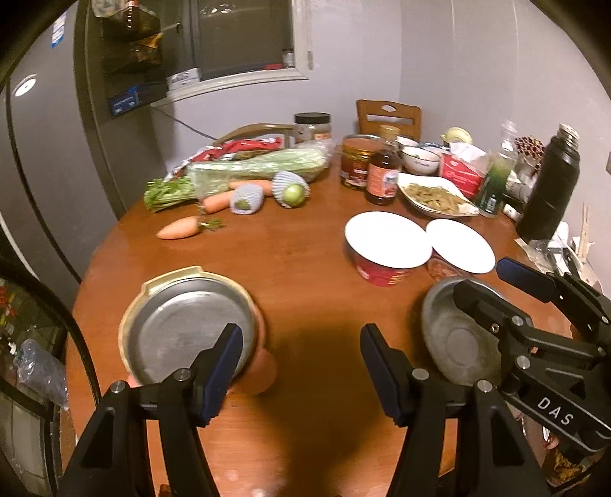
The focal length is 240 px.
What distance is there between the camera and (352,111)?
1218 millimetres

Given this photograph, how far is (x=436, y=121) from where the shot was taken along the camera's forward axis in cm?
94.4

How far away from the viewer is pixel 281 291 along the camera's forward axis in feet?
0.941

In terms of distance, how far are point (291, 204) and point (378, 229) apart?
0.566 feet

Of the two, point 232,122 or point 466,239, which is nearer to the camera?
point 466,239

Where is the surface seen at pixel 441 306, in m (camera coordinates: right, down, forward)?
(0.159, 0.045, 0.234)

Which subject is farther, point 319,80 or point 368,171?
point 319,80

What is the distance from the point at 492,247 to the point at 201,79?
1.475m

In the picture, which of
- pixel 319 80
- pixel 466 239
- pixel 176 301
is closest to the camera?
pixel 176 301

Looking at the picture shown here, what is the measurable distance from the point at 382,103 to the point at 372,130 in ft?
0.617

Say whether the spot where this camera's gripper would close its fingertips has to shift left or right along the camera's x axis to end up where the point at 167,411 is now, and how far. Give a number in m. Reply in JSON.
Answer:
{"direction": "left", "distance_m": 0.042}

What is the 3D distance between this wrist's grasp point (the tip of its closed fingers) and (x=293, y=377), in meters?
0.107

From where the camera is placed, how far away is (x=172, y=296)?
23.7cm

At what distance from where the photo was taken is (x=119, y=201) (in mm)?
703

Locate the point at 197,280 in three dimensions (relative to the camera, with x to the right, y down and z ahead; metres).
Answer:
(-0.118, 0.015, 0.241)

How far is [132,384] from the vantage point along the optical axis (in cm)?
16.6

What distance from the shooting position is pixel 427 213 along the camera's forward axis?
38.8 cm

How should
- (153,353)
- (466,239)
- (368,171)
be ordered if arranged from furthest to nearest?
(368,171) > (466,239) > (153,353)

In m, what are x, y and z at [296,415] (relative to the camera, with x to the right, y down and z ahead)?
(-0.006, 0.135, 0.182)

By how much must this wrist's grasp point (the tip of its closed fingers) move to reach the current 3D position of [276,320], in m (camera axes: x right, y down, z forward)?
(-0.030, 0.025, 0.127)

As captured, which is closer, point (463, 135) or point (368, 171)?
point (368, 171)

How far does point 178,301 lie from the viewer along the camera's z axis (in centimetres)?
23.8

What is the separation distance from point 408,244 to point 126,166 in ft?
3.633

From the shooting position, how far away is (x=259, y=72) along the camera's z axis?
0.950 metres

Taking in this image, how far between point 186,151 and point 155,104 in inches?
15.07

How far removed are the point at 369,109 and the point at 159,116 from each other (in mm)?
1189

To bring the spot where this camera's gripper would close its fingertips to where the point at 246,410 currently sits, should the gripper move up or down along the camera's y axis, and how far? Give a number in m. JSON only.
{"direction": "down", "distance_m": 0.099}
